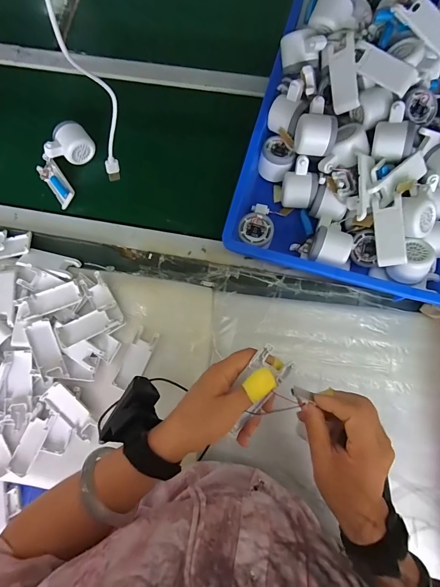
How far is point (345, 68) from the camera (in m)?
0.52
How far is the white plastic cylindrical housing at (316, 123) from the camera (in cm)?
53.8
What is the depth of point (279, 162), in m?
0.55
